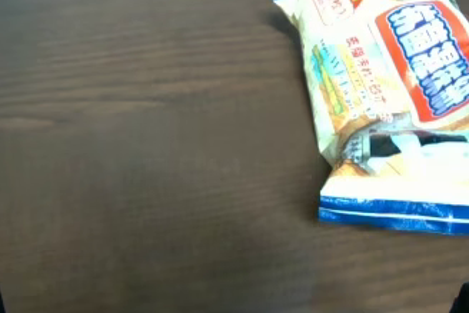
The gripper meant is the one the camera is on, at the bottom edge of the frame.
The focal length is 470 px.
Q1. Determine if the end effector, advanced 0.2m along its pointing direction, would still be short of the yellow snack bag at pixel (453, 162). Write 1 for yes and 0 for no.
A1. 0

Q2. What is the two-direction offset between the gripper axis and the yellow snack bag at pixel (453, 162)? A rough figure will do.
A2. You'd move 0.10m to the right and 0.03m down.

